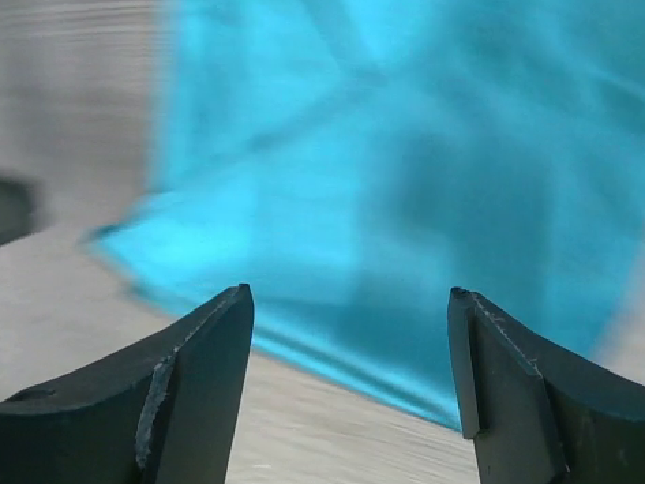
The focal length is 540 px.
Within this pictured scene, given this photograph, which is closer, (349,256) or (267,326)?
(349,256)

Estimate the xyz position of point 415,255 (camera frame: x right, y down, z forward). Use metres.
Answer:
(0.037, 0.005, 0.209)

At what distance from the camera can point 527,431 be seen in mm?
86

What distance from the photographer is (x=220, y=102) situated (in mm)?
245

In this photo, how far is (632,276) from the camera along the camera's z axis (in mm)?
181

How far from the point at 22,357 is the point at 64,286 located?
0.218 feet

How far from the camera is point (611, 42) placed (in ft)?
0.565

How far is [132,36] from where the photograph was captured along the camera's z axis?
0.265 m

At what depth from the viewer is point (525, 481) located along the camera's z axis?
86 millimetres

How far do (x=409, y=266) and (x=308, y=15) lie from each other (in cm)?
11.1

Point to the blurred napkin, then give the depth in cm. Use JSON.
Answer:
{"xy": [441, 122], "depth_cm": 20.1}

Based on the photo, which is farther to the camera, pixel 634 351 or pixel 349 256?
pixel 349 256

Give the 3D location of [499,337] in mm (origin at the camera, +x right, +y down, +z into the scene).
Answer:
(35, 19, 104)

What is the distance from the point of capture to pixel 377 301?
21.9 cm

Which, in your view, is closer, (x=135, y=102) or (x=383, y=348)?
(x=383, y=348)

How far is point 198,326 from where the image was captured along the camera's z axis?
0.373 ft

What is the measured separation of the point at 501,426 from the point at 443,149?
0.404 feet

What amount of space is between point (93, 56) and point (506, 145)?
0.692ft
